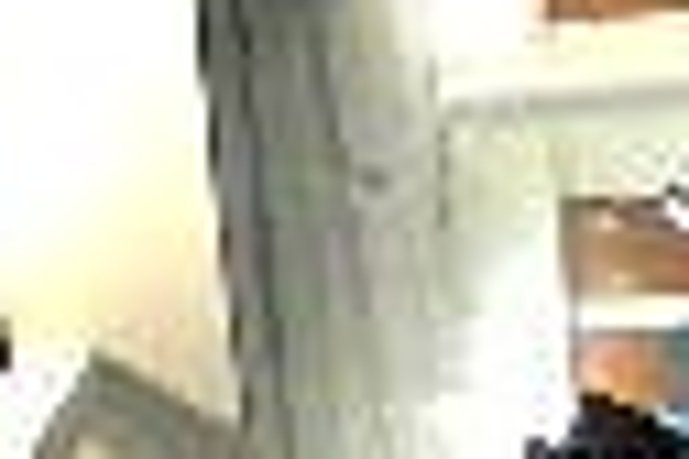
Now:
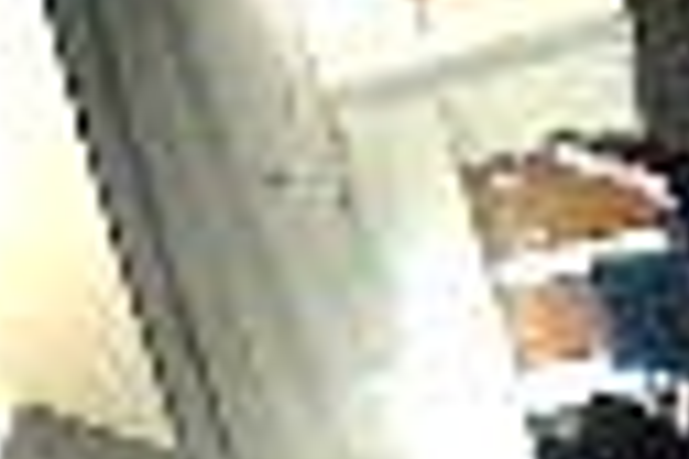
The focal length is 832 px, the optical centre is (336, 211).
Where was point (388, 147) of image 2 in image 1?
[491, 170]
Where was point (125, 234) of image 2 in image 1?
[227, 211]
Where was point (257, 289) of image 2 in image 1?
[344, 288]
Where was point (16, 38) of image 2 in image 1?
out of view
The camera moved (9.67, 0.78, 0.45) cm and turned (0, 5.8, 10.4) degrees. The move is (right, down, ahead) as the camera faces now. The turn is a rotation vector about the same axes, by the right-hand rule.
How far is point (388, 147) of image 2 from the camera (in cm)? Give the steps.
Same point in image 1: (491, 170)
Lens distortion: small
Without the rotation = (491, 170) rotated by (0, -5.8, -10.4) degrees = (396, 151)
Shift in x = 396 - 388 = 8 px, too small to triangulate
Depth by eye: about 561.9 cm
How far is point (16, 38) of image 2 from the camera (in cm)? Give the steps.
Same point in image 1: out of view, so can't triangulate
Depth by eye: about 345.5 cm
